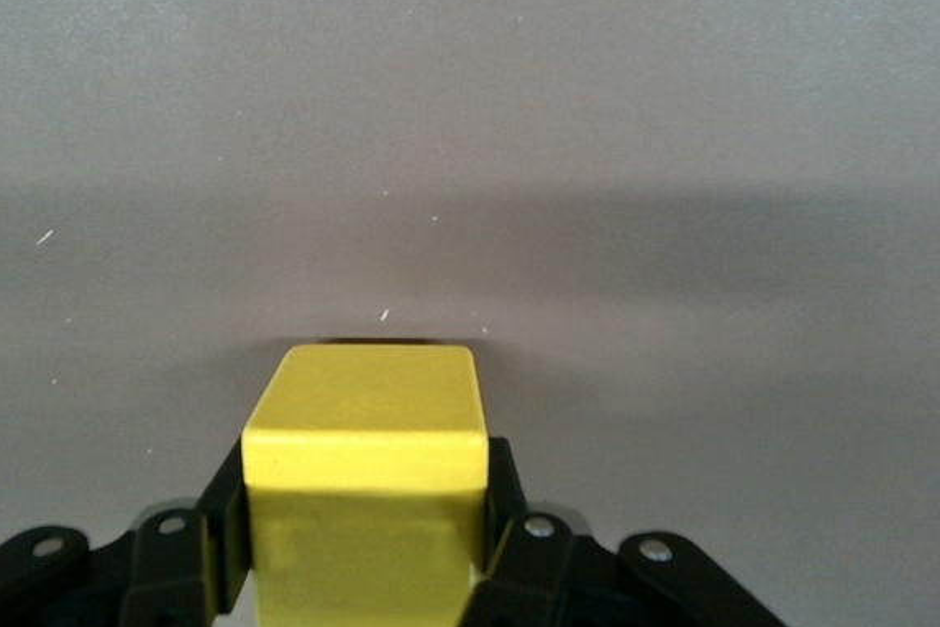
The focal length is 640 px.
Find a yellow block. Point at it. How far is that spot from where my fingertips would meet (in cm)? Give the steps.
Where the fingertips would meet: at (377, 473), depth ≈ 16.4 cm
Yellow block: at (366, 435), depth ≈ 12.9 cm
Ahead = object depth − fingertip depth = 12.9 − 16.4 = -3.5 cm
Right of the fingertips ≈ 0.0 cm
Down from the fingertips ≈ -2.0 cm
Straight-line distance = √(ahead² + right² + down²) = √((-3.5)² + 0.0² + (-2.0)²) = 4.0 cm
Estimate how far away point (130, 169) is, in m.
0.174
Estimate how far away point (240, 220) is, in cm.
17.6
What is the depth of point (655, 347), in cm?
18.0
